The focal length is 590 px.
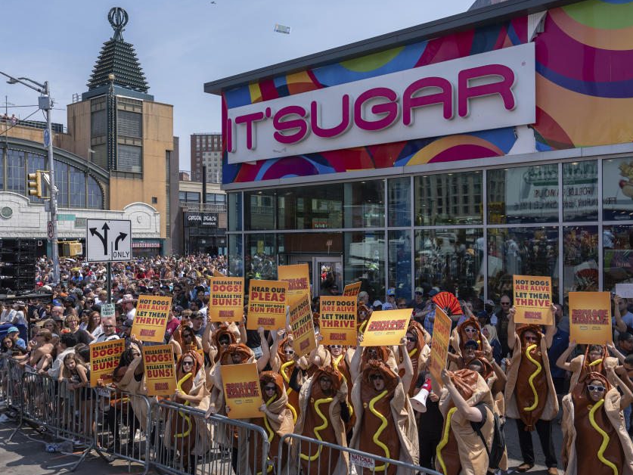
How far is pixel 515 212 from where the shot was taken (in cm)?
1267

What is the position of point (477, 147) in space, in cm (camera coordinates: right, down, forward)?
(357, -200, 1307)

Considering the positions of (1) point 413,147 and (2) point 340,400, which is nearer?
(2) point 340,400

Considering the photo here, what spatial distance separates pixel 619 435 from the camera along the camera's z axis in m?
5.39

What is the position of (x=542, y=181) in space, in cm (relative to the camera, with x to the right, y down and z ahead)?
(469, -115, 1225)

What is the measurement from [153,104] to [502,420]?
57611 millimetres

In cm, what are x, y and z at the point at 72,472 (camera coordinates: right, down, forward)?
(-306, 295, 741)

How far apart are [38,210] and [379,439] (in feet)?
154

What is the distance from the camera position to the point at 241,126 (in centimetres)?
1787

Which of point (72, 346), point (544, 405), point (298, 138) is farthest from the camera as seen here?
point (298, 138)

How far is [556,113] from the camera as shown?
11883 mm

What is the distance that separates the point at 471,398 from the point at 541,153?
26.8ft

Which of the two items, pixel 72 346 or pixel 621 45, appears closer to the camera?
pixel 72 346

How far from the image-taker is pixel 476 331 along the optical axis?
733 centimetres

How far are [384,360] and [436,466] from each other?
124cm

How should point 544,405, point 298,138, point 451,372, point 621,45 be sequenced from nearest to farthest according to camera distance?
point 451,372
point 544,405
point 621,45
point 298,138

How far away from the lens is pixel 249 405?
243 inches

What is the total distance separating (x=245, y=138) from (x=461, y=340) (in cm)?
1178

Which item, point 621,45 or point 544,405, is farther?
point 621,45

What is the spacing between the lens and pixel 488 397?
5.39m

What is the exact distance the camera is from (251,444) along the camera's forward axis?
640 centimetres

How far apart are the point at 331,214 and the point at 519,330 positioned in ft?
29.9

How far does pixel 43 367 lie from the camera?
29.7 ft
